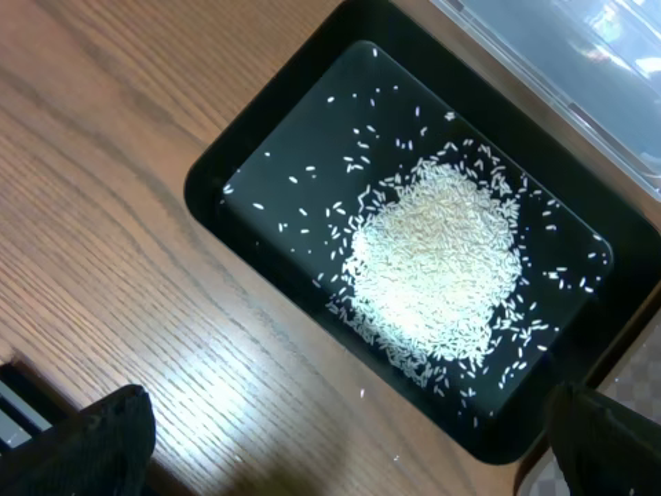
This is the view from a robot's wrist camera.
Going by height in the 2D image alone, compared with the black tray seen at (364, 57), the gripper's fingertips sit lower.
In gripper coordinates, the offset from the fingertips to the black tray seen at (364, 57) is 0.5 inches right, 2.2 inches up and 11.1 inches forward.
